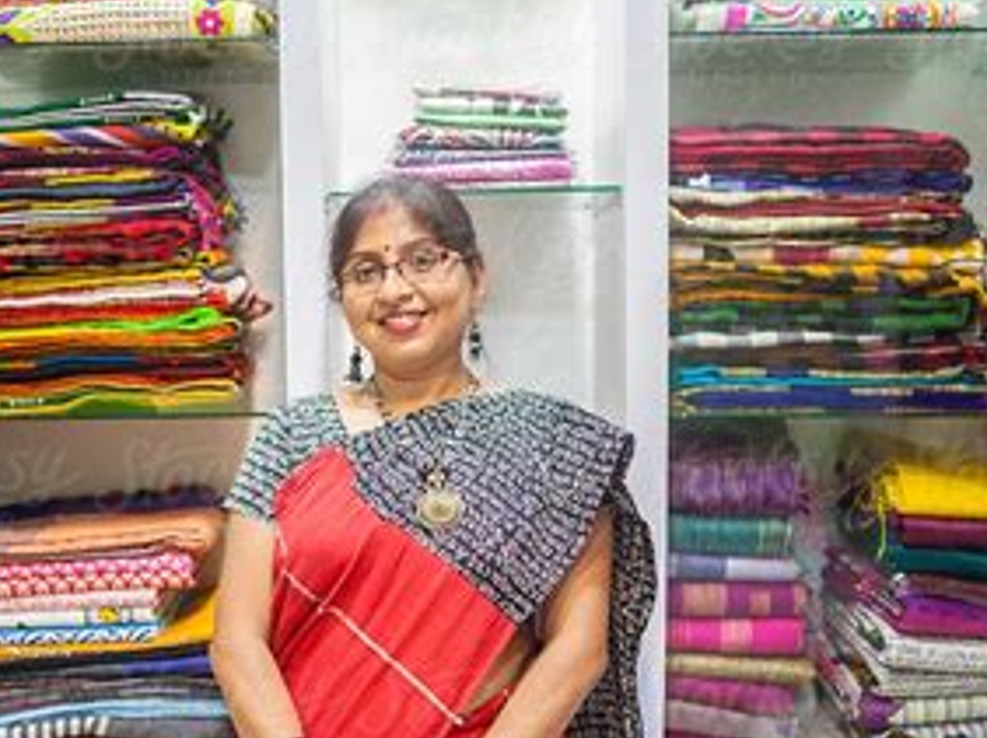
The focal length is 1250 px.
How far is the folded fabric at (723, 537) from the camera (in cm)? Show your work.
Edges: (669, 534), (794, 538)
Real size ≈ 18.0 cm
Size in pixels = √((794 − 669)² + (538 − 534)²) = 125 px
Distance = focal length × real size ÷ size in pixels = 1250 × 18.0 ÷ 125 = 180.0 cm
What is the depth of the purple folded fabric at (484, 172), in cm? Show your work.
Edges: (393, 169), (573, 167)
Real size ≈ 25.3 cm
Size in pixels = √((573 − 393)² + (169 − 167)²) = 180 px
Distance = focal length × real size ÷ size in pixels = 1250 × 25.3 ÷ 180 = 175.7 cm
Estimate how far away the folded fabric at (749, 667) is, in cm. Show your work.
Edges: (666, 666), (814, 672)
Real size ≈ 21.3 cm
Size in pixels = √((814 − 666)² + (672 − 666)²) = 148 px
Distance = focal length × real size ÷ size in pixels = 1250 × 21.3 ÷ 148 = 179.9 cm
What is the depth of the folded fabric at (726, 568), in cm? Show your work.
Edges: (668, 566), (802, 571)
Real size ≈ 19.3 cm
Size in pixels = √((802 − 668)² + (571 − 566)²) = 134 px
Distance = focal length × real size ÷ size in pixels = 1250 × 19.3 ÷ 134 = 180.0 cm
